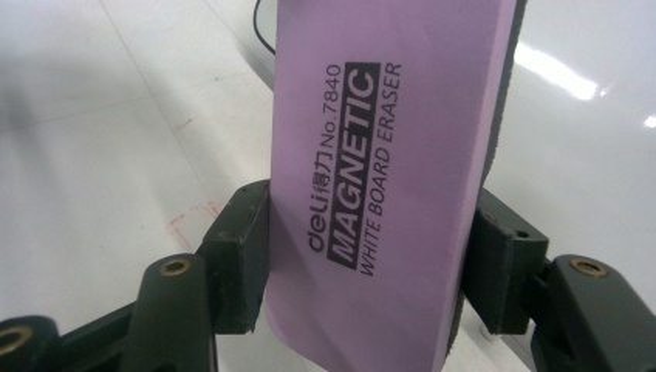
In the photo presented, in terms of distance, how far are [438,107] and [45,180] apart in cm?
22.1

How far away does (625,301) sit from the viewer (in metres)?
0.06

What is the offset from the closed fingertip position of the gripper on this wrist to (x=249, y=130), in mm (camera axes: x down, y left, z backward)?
(-45, 63, -124)

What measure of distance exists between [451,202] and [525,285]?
24mm

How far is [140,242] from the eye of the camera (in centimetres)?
17.3

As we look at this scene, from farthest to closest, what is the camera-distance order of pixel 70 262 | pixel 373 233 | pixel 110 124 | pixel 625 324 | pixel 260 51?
pixel 260 51, pixel 110 124, pixel 70 262, pixel 373 233, pixel 625 324

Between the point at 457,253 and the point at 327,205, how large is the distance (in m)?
0.03

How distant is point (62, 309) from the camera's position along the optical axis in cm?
14.8

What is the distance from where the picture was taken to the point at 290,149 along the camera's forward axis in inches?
3.14

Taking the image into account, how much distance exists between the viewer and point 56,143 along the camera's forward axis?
208mm

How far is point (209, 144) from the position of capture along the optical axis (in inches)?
8.77

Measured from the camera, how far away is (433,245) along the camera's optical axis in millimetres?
68

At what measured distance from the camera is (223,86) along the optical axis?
0.27 m

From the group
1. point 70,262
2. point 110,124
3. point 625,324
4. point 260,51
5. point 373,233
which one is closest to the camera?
point 625,324

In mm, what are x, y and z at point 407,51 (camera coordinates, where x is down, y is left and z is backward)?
(-25, -15, -63)

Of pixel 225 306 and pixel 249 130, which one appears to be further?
pixel 249 130

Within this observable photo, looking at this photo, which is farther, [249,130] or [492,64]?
[249,130]

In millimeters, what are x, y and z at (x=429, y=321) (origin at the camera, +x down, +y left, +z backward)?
(29, -22, -72)

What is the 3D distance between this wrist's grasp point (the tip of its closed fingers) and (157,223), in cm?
12.3

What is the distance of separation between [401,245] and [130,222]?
0.16 meters

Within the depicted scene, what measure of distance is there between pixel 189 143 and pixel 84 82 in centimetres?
10.5

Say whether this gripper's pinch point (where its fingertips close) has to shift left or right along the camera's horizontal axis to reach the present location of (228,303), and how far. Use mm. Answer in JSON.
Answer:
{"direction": "left", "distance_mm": 30}

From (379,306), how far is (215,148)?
0.18 m

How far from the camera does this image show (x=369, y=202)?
0.07m

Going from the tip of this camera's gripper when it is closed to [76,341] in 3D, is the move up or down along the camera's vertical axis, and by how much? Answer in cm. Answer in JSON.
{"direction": "down", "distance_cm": 2.0}

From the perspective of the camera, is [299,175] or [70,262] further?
[70,262]

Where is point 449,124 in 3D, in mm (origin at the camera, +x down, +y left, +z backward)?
(-11, -23, -62)
